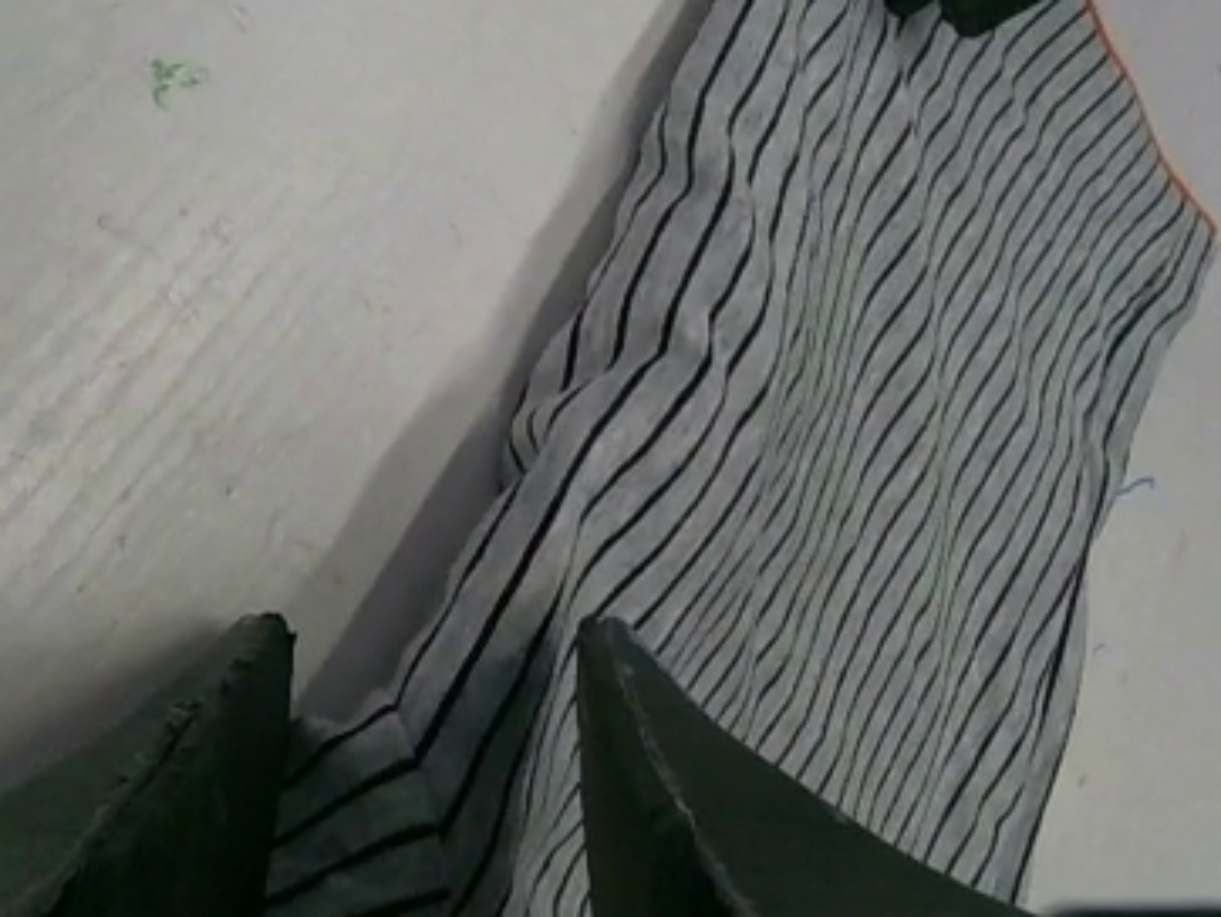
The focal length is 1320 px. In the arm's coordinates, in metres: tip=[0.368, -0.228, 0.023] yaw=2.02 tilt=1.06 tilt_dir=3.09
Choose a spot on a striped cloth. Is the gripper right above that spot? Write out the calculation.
Striped cloth: at (824, 429)
Spot straight below the gripper: (367, 621)
Error right in the picture ≈ 0.093 m
Error up in the picture ≈ 0.024 m
Picture right, in the arm's axes = (cos(yaw), sin(yaw)) = (cos(2.02), sin(2.02)) = (-0.434, 0.901)
Picture up, in the arm's axes = (-sin(yaw), cos(yaw)) = (-0.901, -0.434)
Move = error right × picture right + error up × picture up = 0.093 × (-0.434, 0.901) + 0.024 × (-0.901, -0.434) = (-0.062, 0.073) m
New position = tip + move = (0.368, -0.228) + (-0.062, 0.073) = (0.306, -0.155) m
Distance to move = √((-0.062)² + 0.073²) = 0.096 m
Lined up (within 0.02 m)? 0.096 ≥ 0.02, so no
